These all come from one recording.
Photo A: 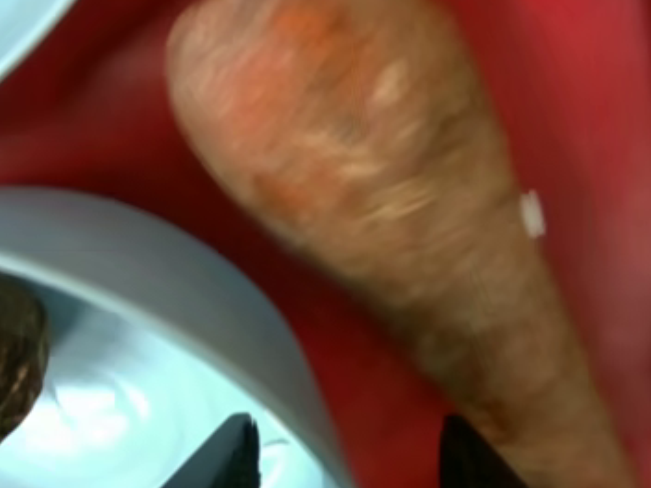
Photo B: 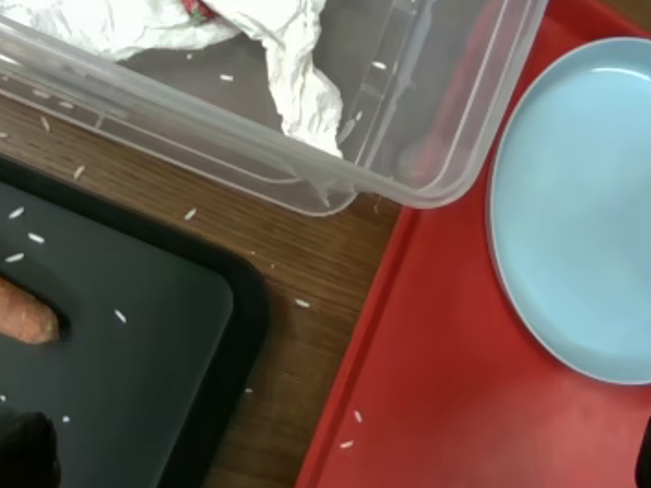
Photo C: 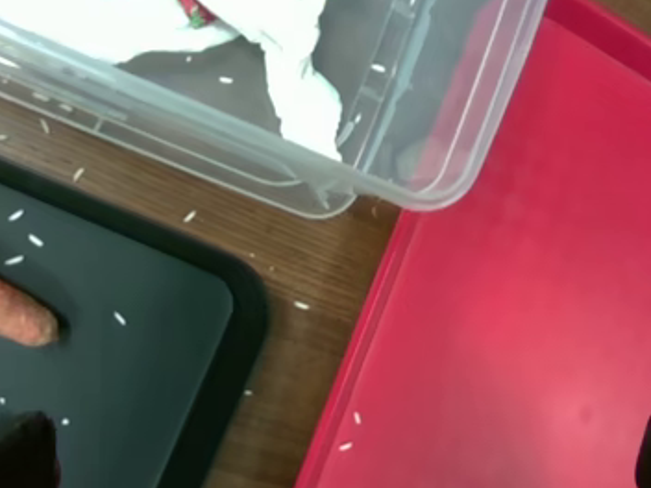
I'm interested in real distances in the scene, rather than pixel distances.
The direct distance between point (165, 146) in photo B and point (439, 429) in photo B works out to 190 millimeters.
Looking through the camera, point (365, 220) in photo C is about 293 millimeters away.
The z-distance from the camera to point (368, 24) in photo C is 286 millimeters.
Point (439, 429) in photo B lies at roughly 302 millimeters from the camera.
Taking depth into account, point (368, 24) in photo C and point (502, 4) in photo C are 94 millimeters apart.
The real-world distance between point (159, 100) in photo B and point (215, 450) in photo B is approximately 168 millimeters.
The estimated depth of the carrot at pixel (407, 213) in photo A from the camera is 68 millimeters.
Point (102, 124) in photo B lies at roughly 259 millimeters from the camera.
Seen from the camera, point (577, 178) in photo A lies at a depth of 105 millimeters.
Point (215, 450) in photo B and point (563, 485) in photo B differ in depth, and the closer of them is point (215, 450) in photo B.
